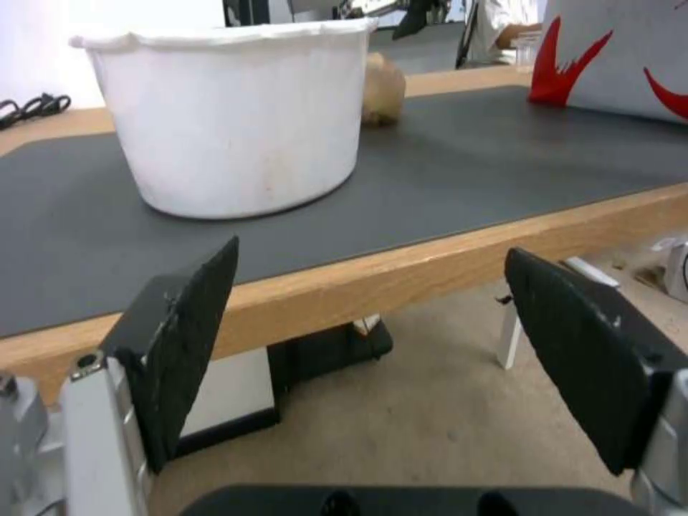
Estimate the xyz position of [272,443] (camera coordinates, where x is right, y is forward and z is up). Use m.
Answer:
(-0.207, 1.048, -0.415)

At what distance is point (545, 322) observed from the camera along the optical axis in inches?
4.14

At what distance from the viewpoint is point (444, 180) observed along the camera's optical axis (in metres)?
0.305

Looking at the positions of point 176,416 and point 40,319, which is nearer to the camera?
point 176,416

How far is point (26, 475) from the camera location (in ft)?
0.226

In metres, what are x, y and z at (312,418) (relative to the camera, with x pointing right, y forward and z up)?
(-0.091, 1.103, -0.378)

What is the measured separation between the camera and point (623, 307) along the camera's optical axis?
88 mm

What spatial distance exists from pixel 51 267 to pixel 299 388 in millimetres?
1026

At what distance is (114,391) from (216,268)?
4.5 cm

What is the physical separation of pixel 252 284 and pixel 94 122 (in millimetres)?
543

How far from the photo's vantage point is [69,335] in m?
0.180

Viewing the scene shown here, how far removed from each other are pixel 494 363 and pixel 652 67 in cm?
98.4

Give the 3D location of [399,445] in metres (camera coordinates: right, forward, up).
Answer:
(0.170, 1.021, -0.409)

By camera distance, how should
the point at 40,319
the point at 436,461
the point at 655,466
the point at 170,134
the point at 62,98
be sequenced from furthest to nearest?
the point at 436,461 > the point at 62,98 > the point at 170,134 > the point at 40,319 > the point at 655,466

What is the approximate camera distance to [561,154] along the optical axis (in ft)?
1.126

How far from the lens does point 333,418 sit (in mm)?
1099

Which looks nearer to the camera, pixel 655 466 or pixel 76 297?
pixel 655 466

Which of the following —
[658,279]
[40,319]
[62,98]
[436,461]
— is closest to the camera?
[40,319]

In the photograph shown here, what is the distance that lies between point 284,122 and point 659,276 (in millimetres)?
1991

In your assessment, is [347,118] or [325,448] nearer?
[347,118]

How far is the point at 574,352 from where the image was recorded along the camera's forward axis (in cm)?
9.3

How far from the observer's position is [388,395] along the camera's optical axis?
115.7 cm

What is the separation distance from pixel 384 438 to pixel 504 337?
0.520 meters
